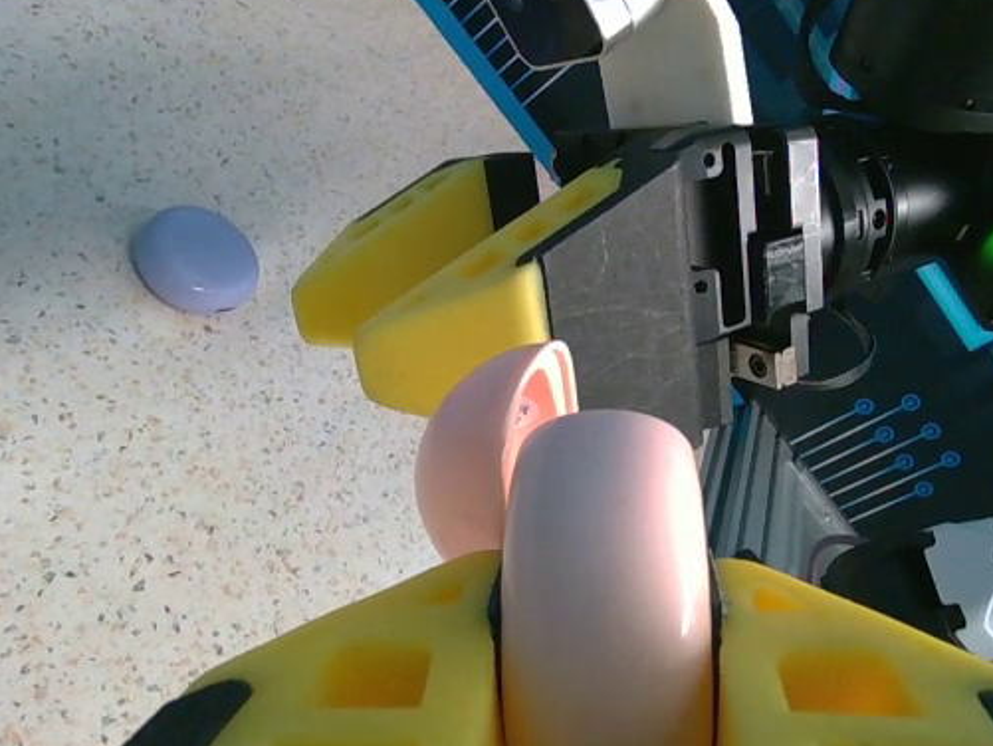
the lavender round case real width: 50 millimetres
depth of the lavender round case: 312 millimetres
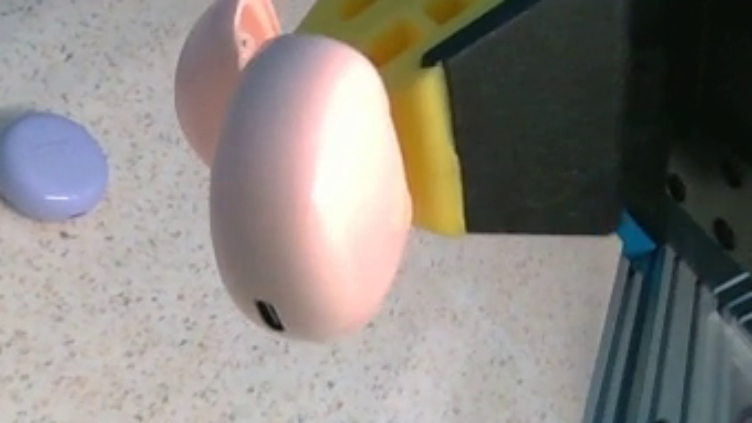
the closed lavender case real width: 48 millimetres
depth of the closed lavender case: 353 millimetres
